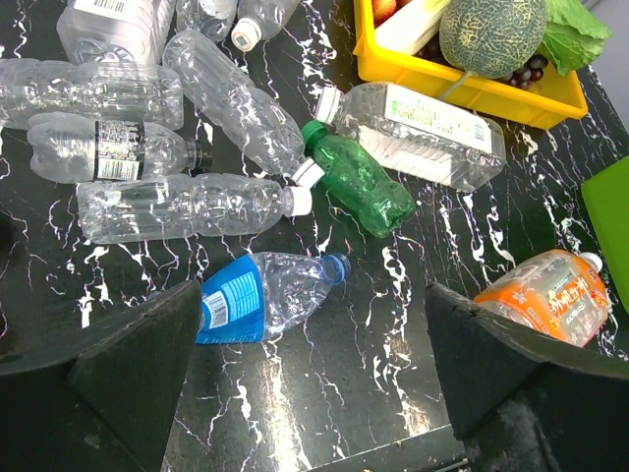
Operator: With the blue-labelled bottle near (267, 292) as reference, answer right or left: where is the orange bottle near (553, 294) in the image?
Robot: right
Operator: The orange bottle near (553, 294) doesn't move. Which direction in the frame, up or down, does the cap near (246, 33) have to travel to reach it?
Robot: down
Operator: To narrow the gripper's gap from the green bottle near (355, 177), is a move to the left or to the right needed?
Robot: right
Operator: in the image, relative to the cap near (246, 33), is the orange bottle near (553, 294) left or right?
Robot: right
